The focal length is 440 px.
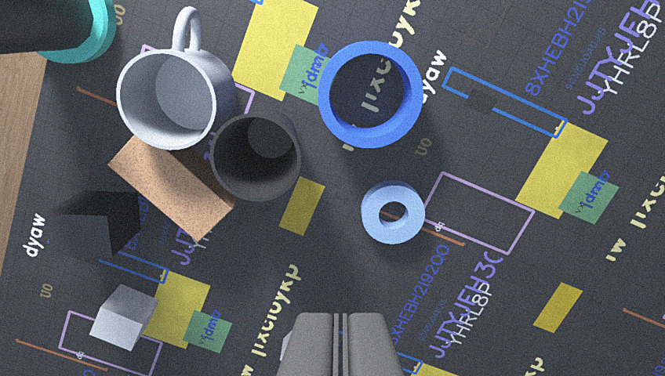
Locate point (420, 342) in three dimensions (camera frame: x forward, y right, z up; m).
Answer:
(0.545, 0.109, -0.191)

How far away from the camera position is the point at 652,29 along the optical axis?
0.43 meters

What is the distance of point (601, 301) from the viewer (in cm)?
52.7

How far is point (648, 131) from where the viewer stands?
46.2cm

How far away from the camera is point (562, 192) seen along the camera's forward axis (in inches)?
19.03

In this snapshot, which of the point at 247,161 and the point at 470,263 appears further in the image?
the point at 470,263

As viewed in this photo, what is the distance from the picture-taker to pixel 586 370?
55.8 centimetres

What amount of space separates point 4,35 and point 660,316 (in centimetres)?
70.8

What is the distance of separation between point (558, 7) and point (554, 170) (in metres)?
0.17

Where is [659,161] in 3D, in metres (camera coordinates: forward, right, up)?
(0.473, 0.351, 0.028)

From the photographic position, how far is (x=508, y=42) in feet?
1.43

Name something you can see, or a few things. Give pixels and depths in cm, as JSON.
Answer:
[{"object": "mug", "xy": [176, 90], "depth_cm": 44.5}, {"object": "box", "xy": [176, 184], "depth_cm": 42.7}, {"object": "cup", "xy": [256, 155], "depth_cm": 46.1}, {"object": "block", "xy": [93, 223], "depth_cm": 42.0}]

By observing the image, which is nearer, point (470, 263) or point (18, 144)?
point (470, 263)

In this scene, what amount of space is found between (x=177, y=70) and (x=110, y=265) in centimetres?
24.3

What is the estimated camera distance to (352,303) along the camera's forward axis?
20.76 inches

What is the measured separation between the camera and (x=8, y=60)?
1139 millimetres

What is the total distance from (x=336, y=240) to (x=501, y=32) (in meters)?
0.28

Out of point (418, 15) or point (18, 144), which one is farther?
point (18, 144)
